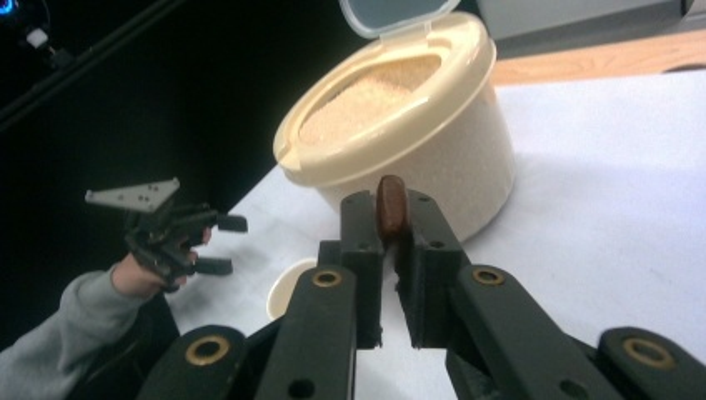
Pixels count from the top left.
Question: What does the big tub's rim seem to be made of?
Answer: It seems to be made of cream-coloured plastic.

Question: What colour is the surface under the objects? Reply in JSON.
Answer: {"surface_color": "white"}

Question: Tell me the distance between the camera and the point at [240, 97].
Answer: 1.254m

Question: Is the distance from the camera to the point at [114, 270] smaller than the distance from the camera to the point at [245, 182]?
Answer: yes

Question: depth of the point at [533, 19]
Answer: 1.721m

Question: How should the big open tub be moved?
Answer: Keep it upright to avoid spilling.

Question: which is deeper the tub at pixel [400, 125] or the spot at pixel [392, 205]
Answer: the tub

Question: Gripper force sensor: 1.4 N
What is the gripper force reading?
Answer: 1.4 N

